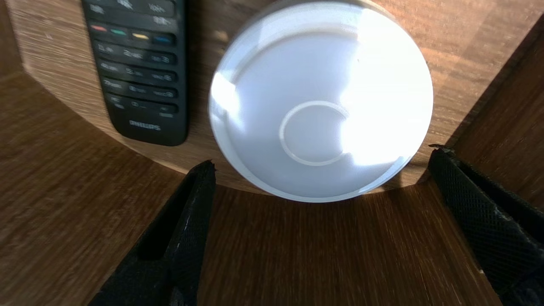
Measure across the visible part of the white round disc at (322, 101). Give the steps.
Actual size ≈ 7.9 cm
Endpoints: (208, 101), (432, 101)
Apparent size = 432 - 208 = 224 px
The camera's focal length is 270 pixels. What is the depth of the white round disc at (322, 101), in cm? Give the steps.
Depth = focal length × actual size / apparent size = 270 × 7.9 / 224 = 9.5 cm
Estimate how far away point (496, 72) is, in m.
0.14
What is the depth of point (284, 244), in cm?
16.5
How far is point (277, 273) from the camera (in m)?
0.15
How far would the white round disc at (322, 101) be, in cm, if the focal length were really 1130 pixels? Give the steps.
Depth = focal length × actual size / apparent size = 1130 × 7.9 / 224 = 39.9 cm
